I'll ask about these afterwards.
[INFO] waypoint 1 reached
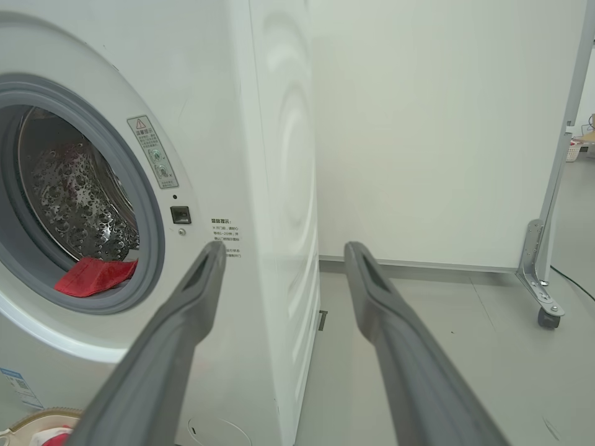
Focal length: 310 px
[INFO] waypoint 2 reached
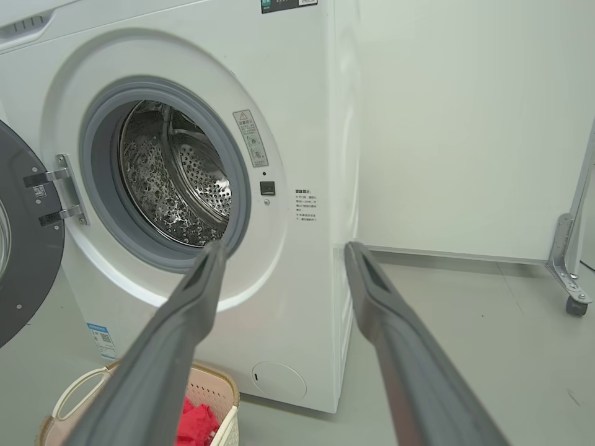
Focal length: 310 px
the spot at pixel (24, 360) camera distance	71.7cm.
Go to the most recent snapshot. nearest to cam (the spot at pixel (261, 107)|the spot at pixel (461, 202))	The spot at pixel (261, 107).
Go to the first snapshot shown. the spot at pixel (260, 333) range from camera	35.8cm.
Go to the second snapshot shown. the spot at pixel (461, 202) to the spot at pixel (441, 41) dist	44.5cm.
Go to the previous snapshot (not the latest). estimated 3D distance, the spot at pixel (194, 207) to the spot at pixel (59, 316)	33.0cm.
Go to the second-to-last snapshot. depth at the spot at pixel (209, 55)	24.4cm.
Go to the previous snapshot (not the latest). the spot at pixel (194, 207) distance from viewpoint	32.2cm.
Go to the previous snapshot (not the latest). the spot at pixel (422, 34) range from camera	69.7cm.
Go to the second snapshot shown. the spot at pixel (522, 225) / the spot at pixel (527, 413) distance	53.4cm.
